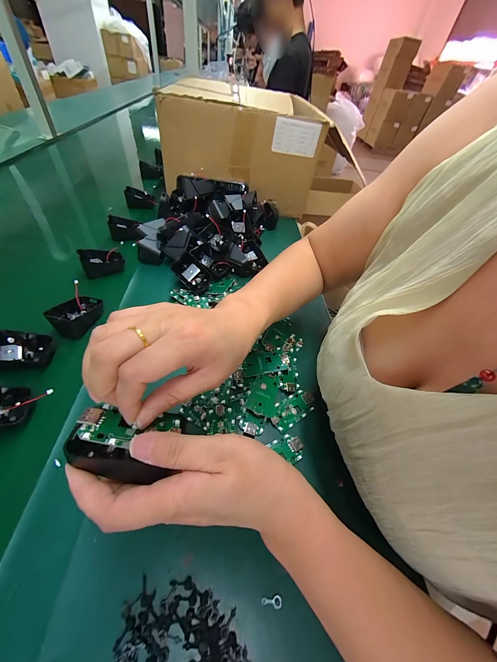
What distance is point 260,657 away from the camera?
0.175 meters

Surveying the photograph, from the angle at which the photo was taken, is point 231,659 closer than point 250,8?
Yes

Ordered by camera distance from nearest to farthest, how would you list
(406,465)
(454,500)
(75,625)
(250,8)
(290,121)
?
(454,500)
(406,465)
(75,625)
(290,121)
(250,8)

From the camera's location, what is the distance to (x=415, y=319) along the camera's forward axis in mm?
169

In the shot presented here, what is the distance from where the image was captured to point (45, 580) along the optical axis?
7.36 inches

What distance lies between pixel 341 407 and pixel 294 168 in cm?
58.6

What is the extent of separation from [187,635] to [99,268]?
0.457 metres

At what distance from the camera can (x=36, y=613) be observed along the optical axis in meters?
0.176

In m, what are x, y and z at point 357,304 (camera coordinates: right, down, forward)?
(0.094, -0.023, 0.212)

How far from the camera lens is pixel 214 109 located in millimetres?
489

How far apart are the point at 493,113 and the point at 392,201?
70 mm

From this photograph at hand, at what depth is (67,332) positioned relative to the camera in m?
0.341

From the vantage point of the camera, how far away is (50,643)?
16.8 cm

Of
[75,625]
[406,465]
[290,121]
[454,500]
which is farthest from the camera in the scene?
[290,121]

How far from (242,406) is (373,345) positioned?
16.7cm

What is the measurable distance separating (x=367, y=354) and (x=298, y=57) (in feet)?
5.421

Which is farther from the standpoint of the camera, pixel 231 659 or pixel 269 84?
pixel 269 84

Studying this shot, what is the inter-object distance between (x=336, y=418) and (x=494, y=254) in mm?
153

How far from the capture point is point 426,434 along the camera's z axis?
0.138 metres

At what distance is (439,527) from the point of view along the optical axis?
0.138 m

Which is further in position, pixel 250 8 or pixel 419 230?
pixel 250 8

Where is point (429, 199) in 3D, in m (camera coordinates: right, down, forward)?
(0.125, -0.091, 0.169)

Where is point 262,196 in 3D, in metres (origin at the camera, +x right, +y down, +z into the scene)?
(0.036, -0.339, 0.617)
